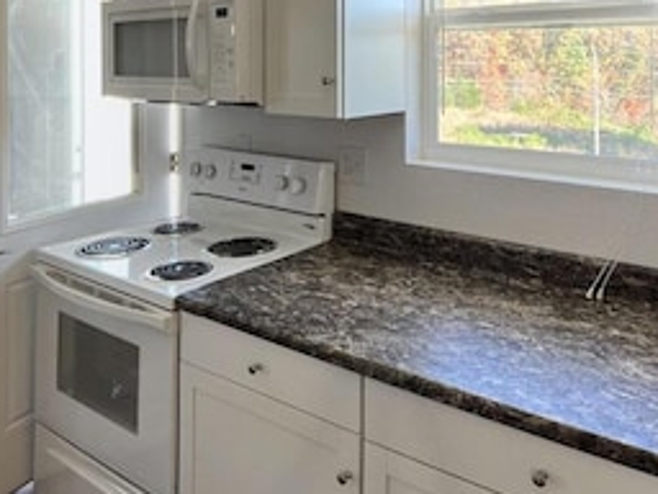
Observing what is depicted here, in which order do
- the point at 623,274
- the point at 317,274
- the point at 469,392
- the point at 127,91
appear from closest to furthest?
the point at 469,392
the point at 623,274
the point at 317,274
the point at 127,91

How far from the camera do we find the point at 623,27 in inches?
63.2

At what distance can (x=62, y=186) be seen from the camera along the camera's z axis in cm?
241

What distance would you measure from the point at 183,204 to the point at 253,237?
1.79 feet

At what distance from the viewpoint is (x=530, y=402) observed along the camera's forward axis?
1.16m

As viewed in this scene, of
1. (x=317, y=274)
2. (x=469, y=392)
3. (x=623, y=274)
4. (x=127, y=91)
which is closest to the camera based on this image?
(x=469, y=392)

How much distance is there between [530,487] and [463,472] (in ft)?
0.45

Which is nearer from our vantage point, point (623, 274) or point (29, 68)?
point (623, 274)

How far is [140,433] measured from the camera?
197 centimetres

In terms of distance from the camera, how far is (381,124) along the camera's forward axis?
82.8 inches

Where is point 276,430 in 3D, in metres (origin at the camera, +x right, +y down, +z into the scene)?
(-0.11, 0.41, 1.61)

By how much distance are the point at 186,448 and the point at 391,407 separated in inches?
28.2

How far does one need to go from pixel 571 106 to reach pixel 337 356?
0.96 meters

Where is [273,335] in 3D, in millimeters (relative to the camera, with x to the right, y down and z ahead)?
(-111, 187, 1534)

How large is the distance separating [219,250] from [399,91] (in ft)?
2.48

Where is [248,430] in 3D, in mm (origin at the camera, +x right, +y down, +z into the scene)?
(-176, 421, 1675)

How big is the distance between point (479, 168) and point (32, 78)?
4.90 feet

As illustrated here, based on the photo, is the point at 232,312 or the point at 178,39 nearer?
the point at 232,312

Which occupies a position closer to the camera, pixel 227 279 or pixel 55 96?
pixel 227 279

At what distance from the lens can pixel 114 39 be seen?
7.46 feet

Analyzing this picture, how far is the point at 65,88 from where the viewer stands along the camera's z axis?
2.40m

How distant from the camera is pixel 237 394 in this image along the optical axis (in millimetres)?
1679

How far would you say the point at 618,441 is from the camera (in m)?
1.03
